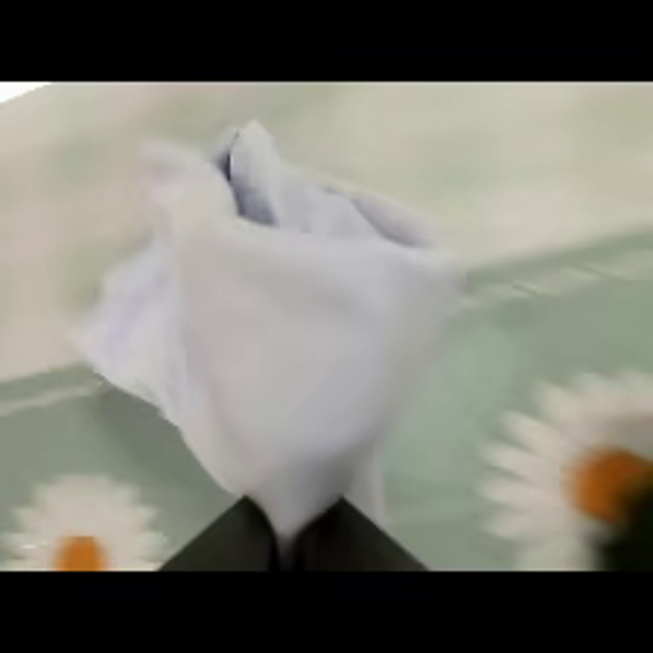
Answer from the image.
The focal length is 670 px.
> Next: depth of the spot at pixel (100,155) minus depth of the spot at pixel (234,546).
0.300 meters behind.
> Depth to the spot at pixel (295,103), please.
Roughly 0.396 meters.
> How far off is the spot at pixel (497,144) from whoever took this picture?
Its depth is about 0.357 meters.
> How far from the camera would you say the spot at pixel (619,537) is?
Depth: 0.343 meters.
